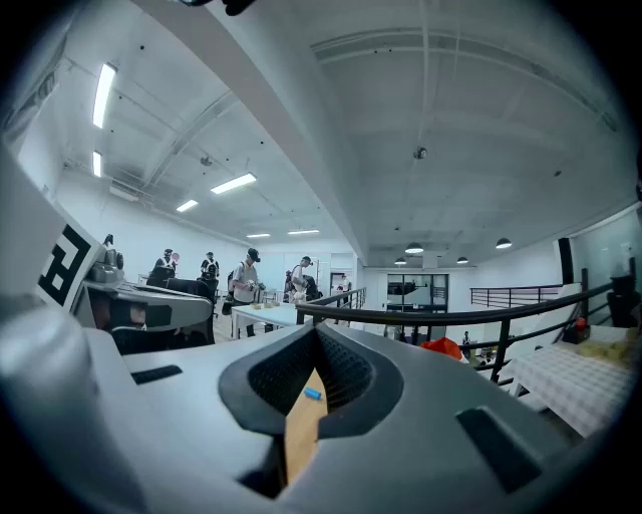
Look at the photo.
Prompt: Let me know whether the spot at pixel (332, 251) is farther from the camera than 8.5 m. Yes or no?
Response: No

